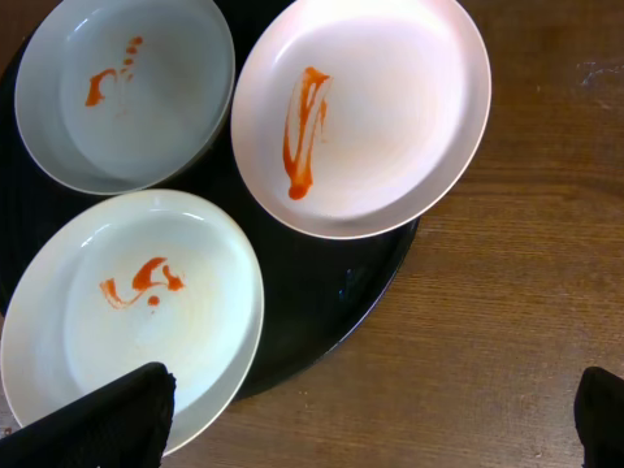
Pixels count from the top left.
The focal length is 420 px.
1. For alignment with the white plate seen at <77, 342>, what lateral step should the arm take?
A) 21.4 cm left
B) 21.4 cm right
A)
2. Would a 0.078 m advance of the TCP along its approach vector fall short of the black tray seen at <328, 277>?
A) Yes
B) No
A)
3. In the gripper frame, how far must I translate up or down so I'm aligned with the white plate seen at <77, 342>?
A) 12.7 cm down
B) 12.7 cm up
A)
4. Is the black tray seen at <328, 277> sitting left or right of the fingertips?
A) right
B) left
B)
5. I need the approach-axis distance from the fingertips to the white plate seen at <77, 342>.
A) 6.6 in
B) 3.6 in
A)
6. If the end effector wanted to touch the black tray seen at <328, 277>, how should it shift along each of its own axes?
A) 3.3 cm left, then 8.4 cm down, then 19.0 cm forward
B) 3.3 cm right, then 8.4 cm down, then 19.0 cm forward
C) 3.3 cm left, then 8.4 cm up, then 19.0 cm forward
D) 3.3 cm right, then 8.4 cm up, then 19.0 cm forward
A)
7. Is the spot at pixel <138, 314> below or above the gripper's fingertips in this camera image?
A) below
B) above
B)
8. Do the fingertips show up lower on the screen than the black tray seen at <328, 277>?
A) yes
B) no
A)
